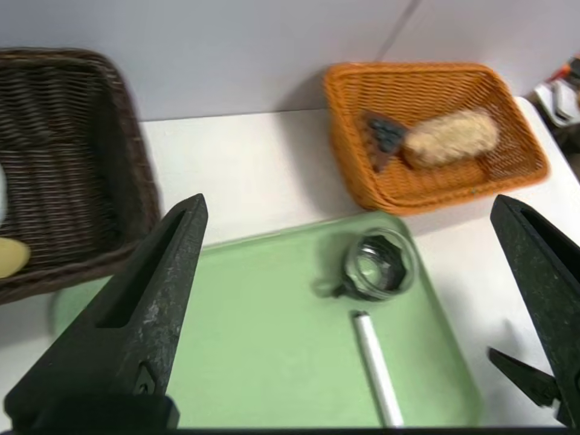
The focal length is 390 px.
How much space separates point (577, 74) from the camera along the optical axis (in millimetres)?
1068

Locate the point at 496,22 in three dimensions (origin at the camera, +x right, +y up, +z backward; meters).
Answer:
(0.255, 0.240, -0.458)

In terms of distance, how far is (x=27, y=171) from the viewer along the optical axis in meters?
0.393

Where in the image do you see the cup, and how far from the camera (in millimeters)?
[380, 265], 451 millimeters

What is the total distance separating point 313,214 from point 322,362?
16.6 cm

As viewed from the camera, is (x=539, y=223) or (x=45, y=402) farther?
(x=539, y=223)

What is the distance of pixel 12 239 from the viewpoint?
0.360 metres

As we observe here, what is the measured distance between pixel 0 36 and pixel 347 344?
1.345 feet

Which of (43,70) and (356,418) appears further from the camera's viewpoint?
(356,418)

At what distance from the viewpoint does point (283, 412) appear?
37.1 centimetres

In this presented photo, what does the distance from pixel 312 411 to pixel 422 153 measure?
0.330 meters

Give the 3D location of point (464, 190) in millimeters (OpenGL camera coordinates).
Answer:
(200, 31, -432)

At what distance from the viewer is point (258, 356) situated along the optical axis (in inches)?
15.17

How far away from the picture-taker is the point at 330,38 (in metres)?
0.411

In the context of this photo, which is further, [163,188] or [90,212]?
[163,188]

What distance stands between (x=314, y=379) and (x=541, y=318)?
331 millimetres

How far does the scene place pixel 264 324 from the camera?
15.72 inches

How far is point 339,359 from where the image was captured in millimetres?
405
